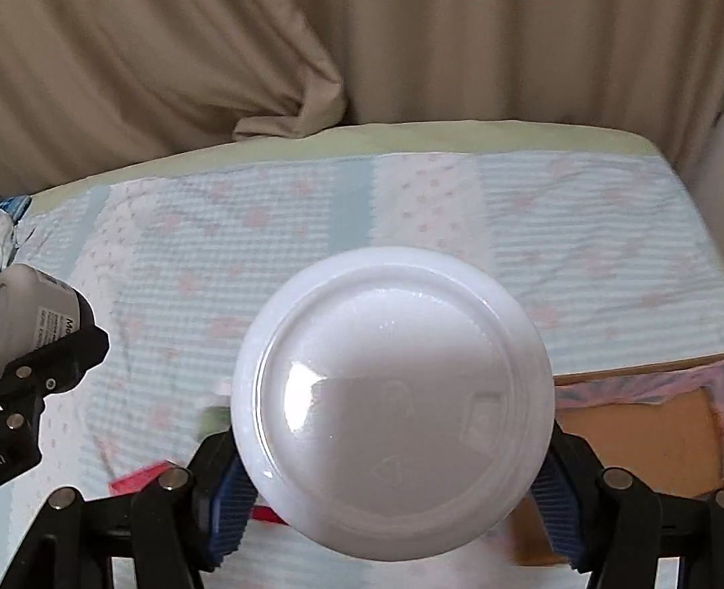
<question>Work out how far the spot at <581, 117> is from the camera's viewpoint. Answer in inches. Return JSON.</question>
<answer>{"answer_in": 29.4}</answer>
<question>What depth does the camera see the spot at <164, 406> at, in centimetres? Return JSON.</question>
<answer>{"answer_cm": 47.8}</answer>
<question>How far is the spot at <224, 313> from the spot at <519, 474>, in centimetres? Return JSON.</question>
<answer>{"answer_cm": 51.9}</answer>
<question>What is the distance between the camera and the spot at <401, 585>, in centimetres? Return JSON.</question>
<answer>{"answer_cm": 33.7}</answer>
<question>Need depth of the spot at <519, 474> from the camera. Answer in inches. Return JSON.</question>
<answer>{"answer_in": 3.0}</answer>
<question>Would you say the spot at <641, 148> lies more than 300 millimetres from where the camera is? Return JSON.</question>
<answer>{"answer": true}</answer>
